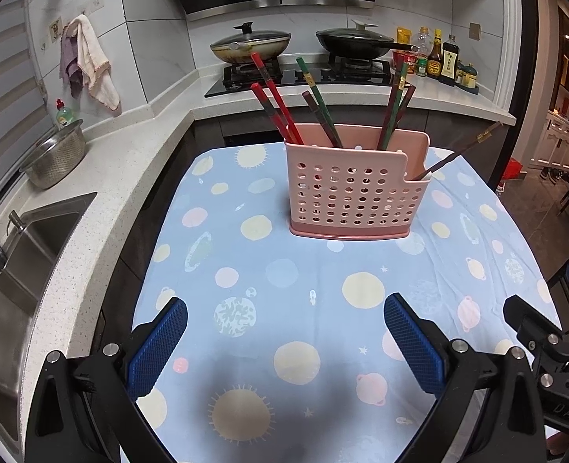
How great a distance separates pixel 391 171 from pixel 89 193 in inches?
21.80

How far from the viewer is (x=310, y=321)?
0.265m

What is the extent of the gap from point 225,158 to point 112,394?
495mm

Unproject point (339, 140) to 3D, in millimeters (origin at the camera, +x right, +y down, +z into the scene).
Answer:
(71, -117, 290)

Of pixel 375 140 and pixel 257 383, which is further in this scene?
pixel 375 140

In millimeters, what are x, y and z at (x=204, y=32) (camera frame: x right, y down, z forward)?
(-398, -982, 844)

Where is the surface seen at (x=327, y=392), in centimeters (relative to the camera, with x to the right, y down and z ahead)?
(4.5, 16.8, 20.8)

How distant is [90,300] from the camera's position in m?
0.239

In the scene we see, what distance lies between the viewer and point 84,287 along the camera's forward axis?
236 millimetres

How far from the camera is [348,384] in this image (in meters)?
0.212

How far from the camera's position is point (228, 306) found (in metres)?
0.279

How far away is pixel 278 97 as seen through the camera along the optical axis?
0.255 meters

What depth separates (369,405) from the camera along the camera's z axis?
0.633ft

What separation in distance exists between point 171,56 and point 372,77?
0.809 meters

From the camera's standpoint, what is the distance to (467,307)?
244mm

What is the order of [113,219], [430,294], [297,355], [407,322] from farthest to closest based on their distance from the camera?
[113,219]
[430,294]
[297,355]
[407,322]

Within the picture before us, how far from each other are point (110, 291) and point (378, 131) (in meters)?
0.447

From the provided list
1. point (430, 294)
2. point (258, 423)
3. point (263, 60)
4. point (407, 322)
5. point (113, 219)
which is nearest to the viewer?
point (407, 322)

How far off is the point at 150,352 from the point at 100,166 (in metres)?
0.616

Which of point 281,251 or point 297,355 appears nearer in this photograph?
point 297,355

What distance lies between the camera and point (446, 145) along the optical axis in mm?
756

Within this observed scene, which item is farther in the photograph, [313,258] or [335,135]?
[313,258]

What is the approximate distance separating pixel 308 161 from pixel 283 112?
0.073 m
